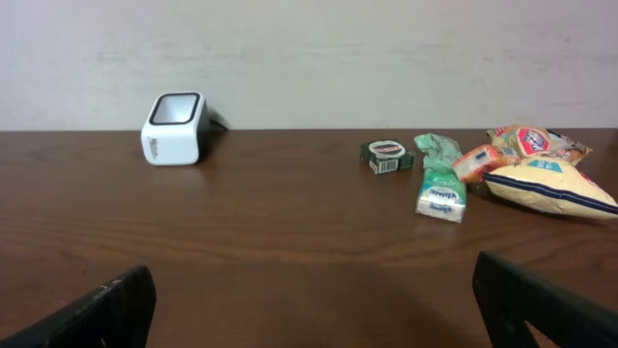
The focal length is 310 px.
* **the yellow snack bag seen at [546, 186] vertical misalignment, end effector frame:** down: 8.2 centimeters
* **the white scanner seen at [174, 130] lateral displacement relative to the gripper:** left: 20.3 centimeters
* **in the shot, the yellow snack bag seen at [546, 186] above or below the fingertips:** above
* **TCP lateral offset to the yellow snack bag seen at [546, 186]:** right: 25.8 centimeters
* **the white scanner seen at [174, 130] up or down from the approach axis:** down
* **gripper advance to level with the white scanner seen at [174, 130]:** 38.5 centimeters
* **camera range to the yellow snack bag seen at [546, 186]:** 33.6 centimeters
